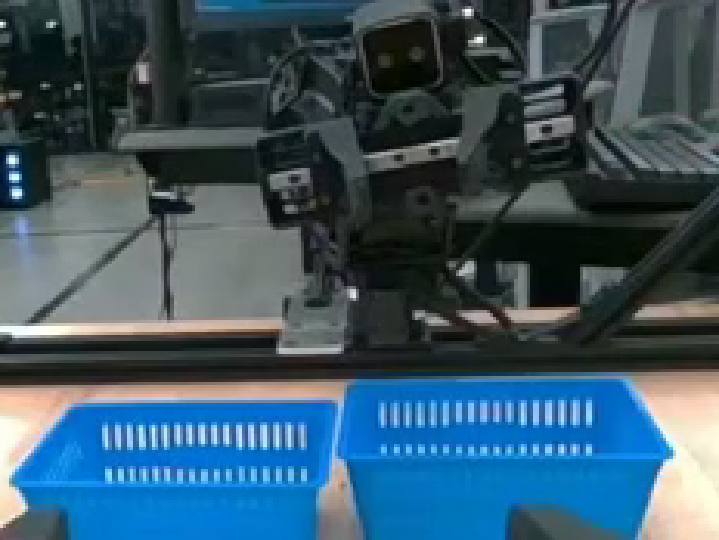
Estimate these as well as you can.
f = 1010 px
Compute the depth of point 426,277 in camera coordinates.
That's 30.7 in.
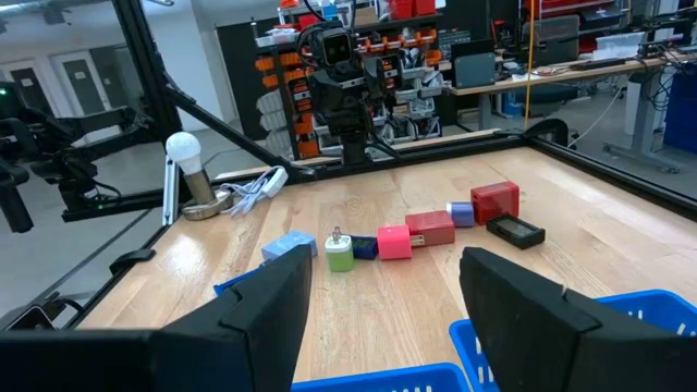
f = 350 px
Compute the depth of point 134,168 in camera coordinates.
That's 154.8 in.
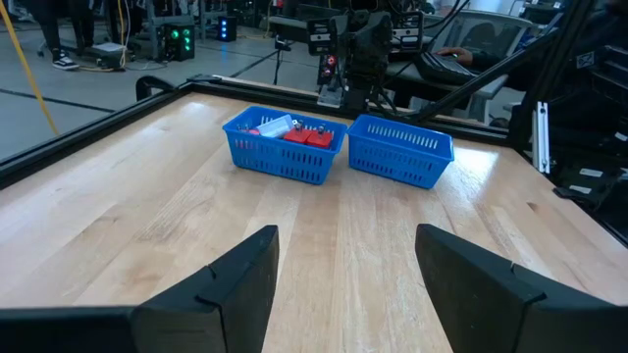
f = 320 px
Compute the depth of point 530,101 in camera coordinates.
That's 25.2 in.
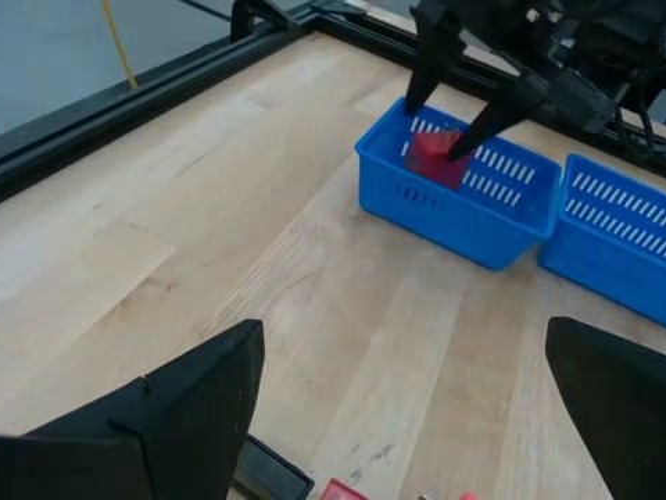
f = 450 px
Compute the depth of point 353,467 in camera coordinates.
That's 9.0 in.
